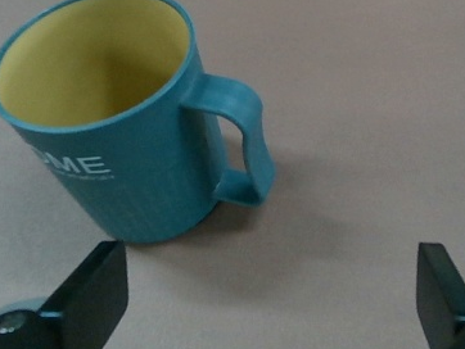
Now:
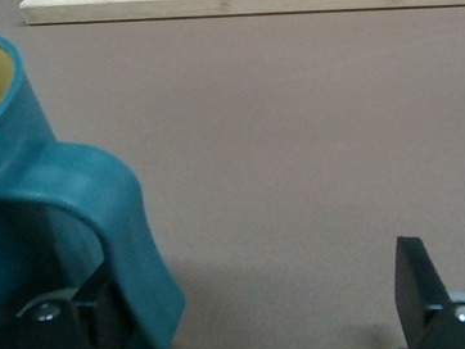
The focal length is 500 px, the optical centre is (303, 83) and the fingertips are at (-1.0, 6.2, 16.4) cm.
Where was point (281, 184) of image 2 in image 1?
[337, 99]
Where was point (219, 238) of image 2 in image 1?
[292, 133]
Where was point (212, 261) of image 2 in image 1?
[289, 148]
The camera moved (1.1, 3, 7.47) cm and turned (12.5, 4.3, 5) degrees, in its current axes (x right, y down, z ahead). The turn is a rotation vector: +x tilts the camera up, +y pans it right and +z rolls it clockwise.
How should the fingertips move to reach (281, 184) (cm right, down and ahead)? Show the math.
In image 1: (337, 99)
Lens distortion: small
Corrected for the turn = (337, 99) rotated by (-12.5, -4.3, -5) degrees = (306, 209)
Shift in x = 306 − 281 = 25 px
Pixels from centre = 306 − 303 = 3 px
Depth = (focal length × move right − pixels from centre × move ahead) / shift = (500 × 1.1 − 3 × 7.47) / 25 = (550 − 22.41) / 25 = 527.59 / 25 = 21.1 cm
Right of the camera = (x − centre x) × depth / focal length = (281 − 303) × 21.1 / 500 = -0.9 cm
Down from the camera = (y − centre y) × depth / focal length = (184 − 83) × 21.1 / 500 = 4.3 cm
From the fingertips = (right, down, depth) − fingertips = (-0.9, 4.3, 21.1) − (-1.0, 6.2, 16.4) = (0.1, -1.9, 4.7) cm
Would closing now pinch that exact spot? no
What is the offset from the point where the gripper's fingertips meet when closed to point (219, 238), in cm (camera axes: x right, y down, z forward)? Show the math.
In image 1: (292, 133)
Lens distortion: small
Corrected for the turn = (292, 133) rotated by (-12.5, -4.3, -5) degrees = (262, 250)
Shift in x = 262 − 219 = 43 px
Pixels from centre = 262 − 303 = -41 px
Depth = (focal length × move right − pixels from centre × move ahead) / shift = (500 × 1.1 − (-41) × 7.47) / 43 = (550 − (-306.27)) / 43 = 856.27 / 43 = 19.9 cm
Right of the camera = (x − centre x) × depth / focal length = (219 − 303) × 19.9 / 500 = -3.3 cm
Down from the camera = (y − centre y) × depth / focal length = (238 − 83) × 19.9 / 500 = 6.2 cm
From the fingertips = (right, down, depth) − fingertips = (-3.3, 6.2, 19.9) − (-1.0, 6.2, 16.4) = (-2.3, 0.0, 3.5) cm
Would closing now pinch that exact spot? no
